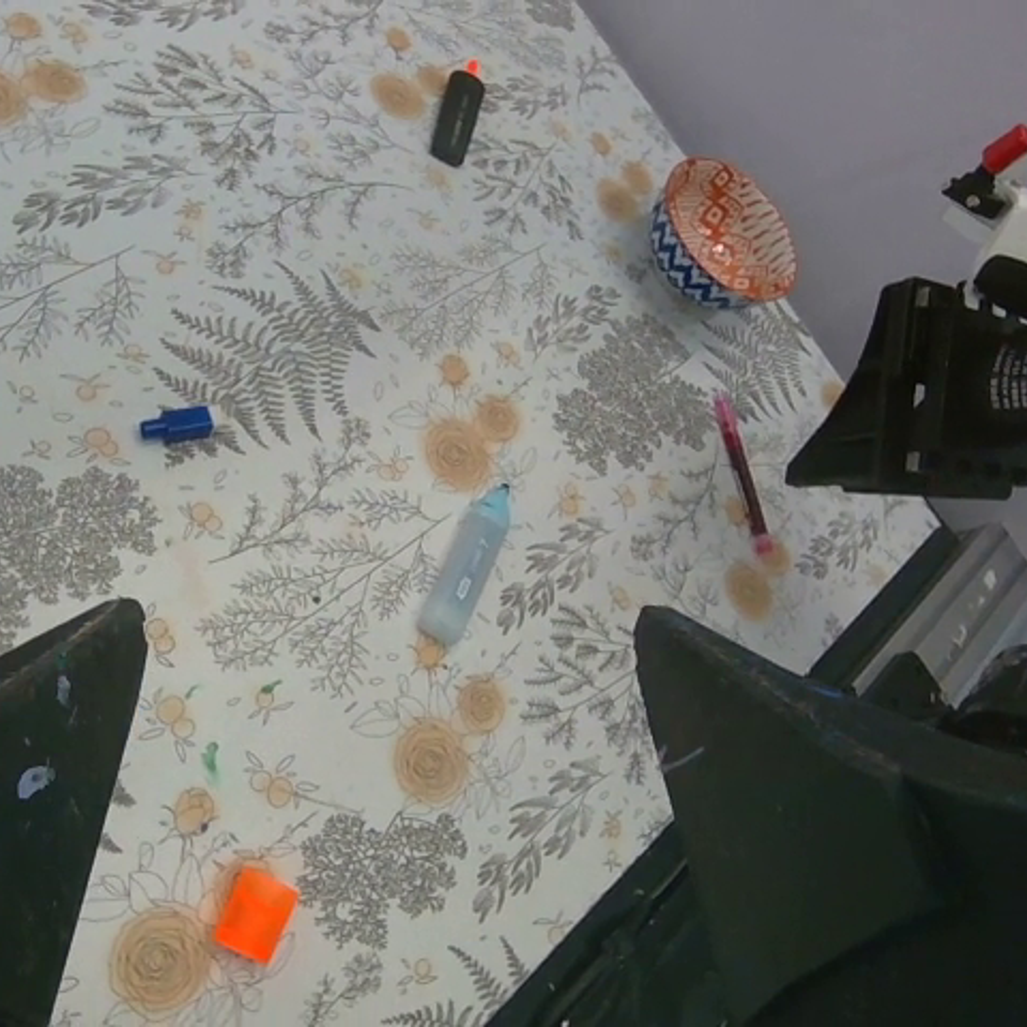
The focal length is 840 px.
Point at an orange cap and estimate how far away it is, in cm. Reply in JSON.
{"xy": [257, 910], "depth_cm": 34.2}
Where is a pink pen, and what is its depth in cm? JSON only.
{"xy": [724, 407], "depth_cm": 59.3}
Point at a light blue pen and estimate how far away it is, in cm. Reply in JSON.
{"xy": [482, 533], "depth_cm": 45.3}
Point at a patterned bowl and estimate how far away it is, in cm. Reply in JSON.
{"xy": [719, 234], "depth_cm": 62.5}
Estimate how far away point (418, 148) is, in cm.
55.6
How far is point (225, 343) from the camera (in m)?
0.443
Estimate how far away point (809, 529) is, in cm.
59.1
